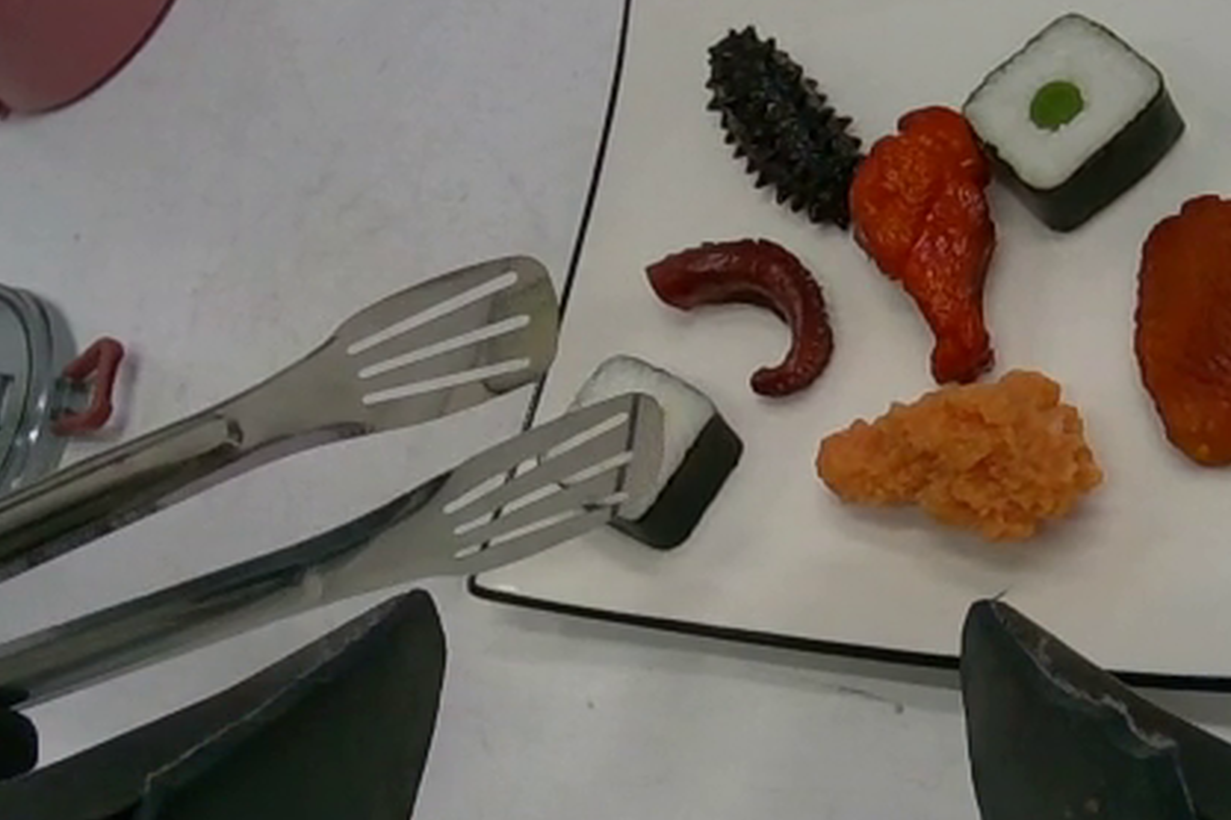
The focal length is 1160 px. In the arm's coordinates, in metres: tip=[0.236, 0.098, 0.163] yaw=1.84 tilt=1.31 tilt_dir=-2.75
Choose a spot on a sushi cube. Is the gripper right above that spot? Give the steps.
Sushi cube: pixel (704, 464)
Where the gripper would land: (979, 785)
Gap right in the picture ≈ -0.065 m
Gap up in the picture ≈ 0.086 m
Picture right, in the arm's axes = (cos(yaw), sin(yaw)) = (cos(1.84), sin(1.84)) = (-0.266, 0.964)
Picture up, in the arm's axes = (-sin(yaw), cos(yaw)) = (-0.964, -0.266)
Move = gap right × picture right + gap up × picture up = -0.065 × (-0.266, 0.964) + 0.086 × (-0.964, -0.266) = (-0.066, -0.086) m
Goal = tip + move = (0.236, 0.098) + (-0.066, -0.086) = (0.170, 0.012) m
Distance to move = √((-0.066)² + (-0.086)²) = 0.108 m
Lined up (within 0.02 m)? 0.108 ≥ 0.02, so no
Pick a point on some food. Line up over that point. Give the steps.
Food: pixel (1073, 116)
Where the gripper would land: (979, 785)
Gap right in the picture ≈ 0.043 m
Gap up in the picture ≈ 0.157 m
Picture right, in the arm's axes = (cos(yaw), sin(yaw)) = (cos(1.84), sin(1.84)) = (-0.266, 0.964)
Picture up, in the arm's axes = (-sin(yaw), cos(yaw)) = (-0.964, -0.266)
Move = gap right × picture right + gap up × picture up = 0.043 × (-0.266, 0.964) + 0.157 × (-0.964, -0.266) = (-0.163, 0.000) m
Goal = tip + move = (0.236, 0.098) + (-0.163, 0.000) = (0.073, 0.098) m
Distance to move = √((-0.163)² + 0.000²) = 0.163 m
Lined up already (within 0.02 m)? 0.163 ≥ 0.02, so no
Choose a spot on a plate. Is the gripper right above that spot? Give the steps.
Plate: pixel (1176, 573)
Where the gripper would land: (979, 785)
Gap right in the picture ≈ 0.051 m
Gap up in the picture ≈ 0.042 m
Picture right, in the arm's axes = (cos(yaw), sin(yaw)) = (cos(1.84), sin(1.84)) = (-0.266, 0.964)
Picture up, in the arm's axes = (-sin(yaw), cos(yaw)) = (-0.964, -0.266)
Move = gap right × picture right + gap up × picture up = 0.051 × (-0.266, 0.964) + 0.042 × (-0.964, -0.266) = (-0.054, 0.038) m
Goal = tip + move = (0.236, 0.098) + (-0.054, 0.038) = (0.182, 0.136) m
Distance to move = √((-0.054)² + 0.038²) = 0.066 m
Lined up (within 0.02 m)? 0.066 ≥ 0.02, so no
